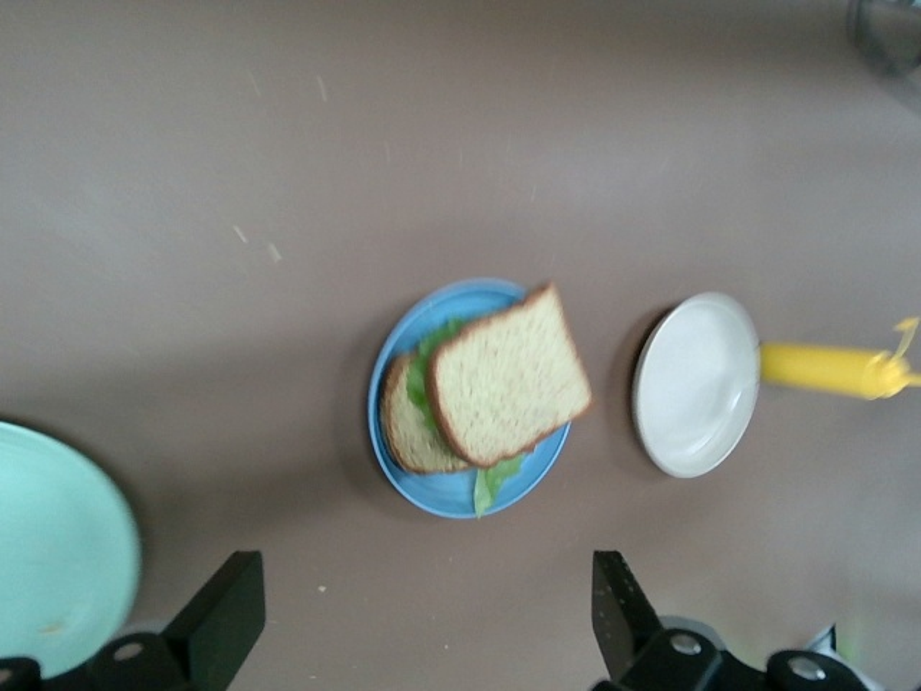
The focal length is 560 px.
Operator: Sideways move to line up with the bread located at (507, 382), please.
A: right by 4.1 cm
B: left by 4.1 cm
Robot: A
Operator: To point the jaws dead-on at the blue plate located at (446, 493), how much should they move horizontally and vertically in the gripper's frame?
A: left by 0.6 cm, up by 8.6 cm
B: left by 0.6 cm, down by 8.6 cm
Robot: B
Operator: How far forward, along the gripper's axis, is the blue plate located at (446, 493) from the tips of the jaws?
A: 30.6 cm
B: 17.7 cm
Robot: A
